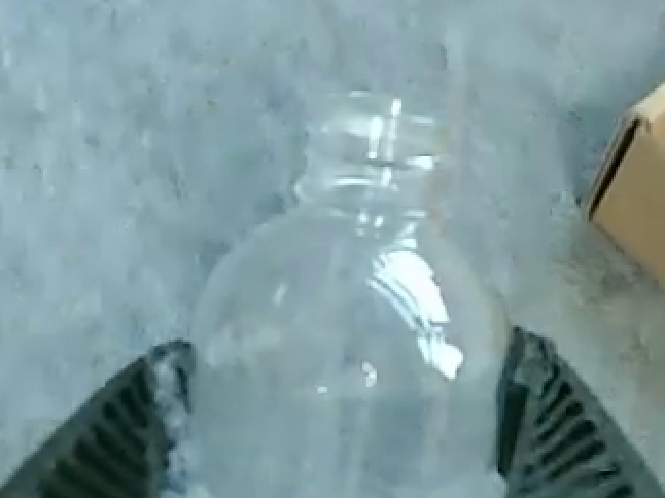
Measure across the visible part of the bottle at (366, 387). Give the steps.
Physical span ≈ 4.0 cm
Opposite edges: (194, 387), (495, 387)
Span in pixels = 495 - 194 = 301 px
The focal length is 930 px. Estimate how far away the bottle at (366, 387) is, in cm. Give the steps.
Distance = focal length × physical span / span in pixels = 930 × 4.0 / 301 = 12.4 cm
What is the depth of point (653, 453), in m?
0.21
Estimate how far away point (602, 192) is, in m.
0.23
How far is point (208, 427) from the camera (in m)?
0.12
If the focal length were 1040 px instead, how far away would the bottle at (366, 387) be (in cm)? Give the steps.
Distance = focal length × physical span / span in pixels = 1040 × 4.0 / 301 = 13.8 cm
